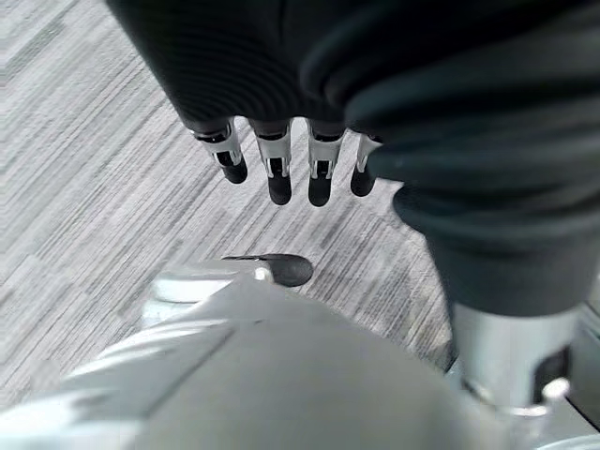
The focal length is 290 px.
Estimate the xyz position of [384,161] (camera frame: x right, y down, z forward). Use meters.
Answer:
(0.018, -0.018, 0.067)

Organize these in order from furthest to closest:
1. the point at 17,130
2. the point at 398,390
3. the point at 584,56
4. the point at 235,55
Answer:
the point at 17,130 → the point at 398,390 → the point at 235,55 → the point at 584,56

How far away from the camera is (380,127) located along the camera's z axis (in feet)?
0.20

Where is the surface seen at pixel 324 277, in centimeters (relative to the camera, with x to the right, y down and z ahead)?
(3.5, 6.7, 54.7)

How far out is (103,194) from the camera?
51.1 cm

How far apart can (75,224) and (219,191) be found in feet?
0.80

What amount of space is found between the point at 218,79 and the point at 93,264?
549 mm

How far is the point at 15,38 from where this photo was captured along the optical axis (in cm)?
50.4

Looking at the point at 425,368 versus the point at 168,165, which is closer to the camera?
the point at 425,368

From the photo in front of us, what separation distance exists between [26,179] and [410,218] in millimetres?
656

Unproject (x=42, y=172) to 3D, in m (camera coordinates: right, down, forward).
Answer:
(-0.447, -0.119, 0.496)

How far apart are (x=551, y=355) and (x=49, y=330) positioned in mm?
637

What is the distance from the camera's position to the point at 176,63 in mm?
66

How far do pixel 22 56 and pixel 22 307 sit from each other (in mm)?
433

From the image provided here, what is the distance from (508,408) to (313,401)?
0.06 m

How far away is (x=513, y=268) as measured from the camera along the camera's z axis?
6.0cm

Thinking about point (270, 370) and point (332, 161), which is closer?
point (270, 370)

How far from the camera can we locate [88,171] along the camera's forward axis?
51.0 centimetres

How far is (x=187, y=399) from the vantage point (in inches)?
4.32

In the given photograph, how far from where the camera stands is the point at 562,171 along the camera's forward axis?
0.05 m

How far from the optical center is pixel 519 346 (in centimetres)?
6.7

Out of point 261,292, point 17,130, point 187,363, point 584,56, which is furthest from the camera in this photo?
point 17,130

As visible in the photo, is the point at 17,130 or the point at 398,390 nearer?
the point at 398,390
